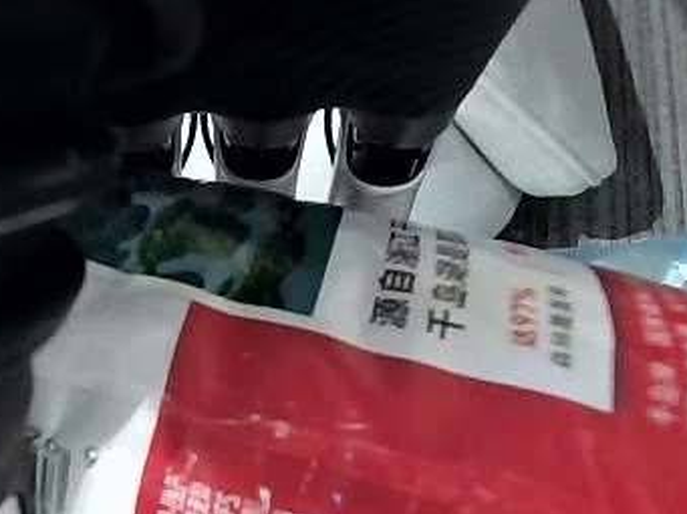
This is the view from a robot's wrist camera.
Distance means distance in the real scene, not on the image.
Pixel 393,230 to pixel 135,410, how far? 49 mm
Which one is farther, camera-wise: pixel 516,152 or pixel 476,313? pixel 516,152
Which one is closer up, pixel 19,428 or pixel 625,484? pixel 19,428
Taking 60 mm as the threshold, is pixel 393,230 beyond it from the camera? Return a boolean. true
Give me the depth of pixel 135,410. 76 mm
